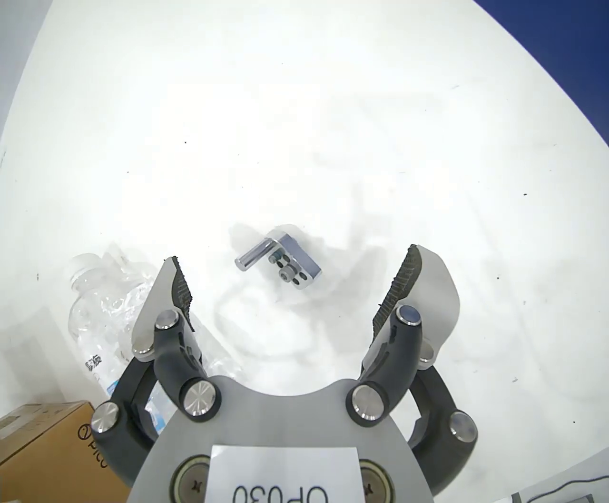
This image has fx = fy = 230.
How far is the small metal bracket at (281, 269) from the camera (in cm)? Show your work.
Actual size ≈ 4.1 cm
Opposite edges: (257, 243), (298, 289)
Size in the image = √((298 - 257)² + (289 - 243)²) = 62 px
Depth = focal length · actual size / size in the image = 230 · 4.1 / 62 = 15.2 cm
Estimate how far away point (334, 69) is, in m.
0.134
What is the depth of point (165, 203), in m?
0.186
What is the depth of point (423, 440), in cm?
6.4
